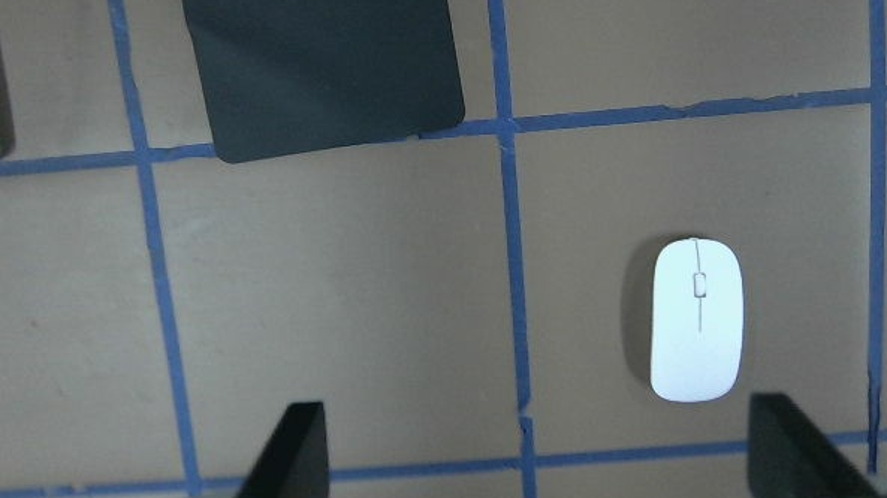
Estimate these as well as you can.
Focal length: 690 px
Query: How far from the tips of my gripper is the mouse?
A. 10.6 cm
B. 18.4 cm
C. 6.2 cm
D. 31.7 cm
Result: D
